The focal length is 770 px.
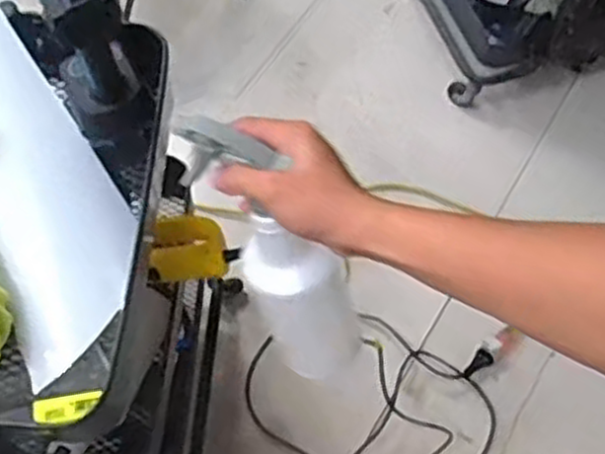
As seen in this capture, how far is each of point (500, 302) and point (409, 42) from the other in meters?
1.378

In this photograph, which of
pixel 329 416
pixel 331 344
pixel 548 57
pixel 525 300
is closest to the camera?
pixel 525 300

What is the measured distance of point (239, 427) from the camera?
4.349 ft

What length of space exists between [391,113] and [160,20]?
1.889 ft

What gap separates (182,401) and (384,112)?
824mm

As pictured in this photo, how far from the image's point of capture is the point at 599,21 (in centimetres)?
159.1

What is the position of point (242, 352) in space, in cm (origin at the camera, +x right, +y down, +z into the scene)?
(-10.6, 22.0, 135.0)

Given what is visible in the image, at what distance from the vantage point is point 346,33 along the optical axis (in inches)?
68.78

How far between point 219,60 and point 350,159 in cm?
39.8

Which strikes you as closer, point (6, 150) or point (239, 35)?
point (6, 150)

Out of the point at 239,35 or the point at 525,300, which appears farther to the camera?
the point at 239,35

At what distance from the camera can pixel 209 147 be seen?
1.868ft

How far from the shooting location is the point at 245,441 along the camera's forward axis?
4.339 ft

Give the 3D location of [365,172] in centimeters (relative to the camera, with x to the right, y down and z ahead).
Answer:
(14.0, -12.3, 173.1)

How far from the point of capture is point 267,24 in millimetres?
1801

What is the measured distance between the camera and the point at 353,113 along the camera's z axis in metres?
1.722

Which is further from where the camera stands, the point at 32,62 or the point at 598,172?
the point at 598,172

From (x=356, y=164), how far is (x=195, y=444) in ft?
2.467

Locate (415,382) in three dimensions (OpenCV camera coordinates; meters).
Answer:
(0.196, 0.272, 1.373)

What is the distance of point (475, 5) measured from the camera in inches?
61.01

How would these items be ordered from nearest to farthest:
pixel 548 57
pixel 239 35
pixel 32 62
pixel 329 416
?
pixel 32 62 < pixel 329 416 < pixel 548 57 < pixel 239 35

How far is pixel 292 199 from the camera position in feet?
1.779

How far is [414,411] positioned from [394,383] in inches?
2.23
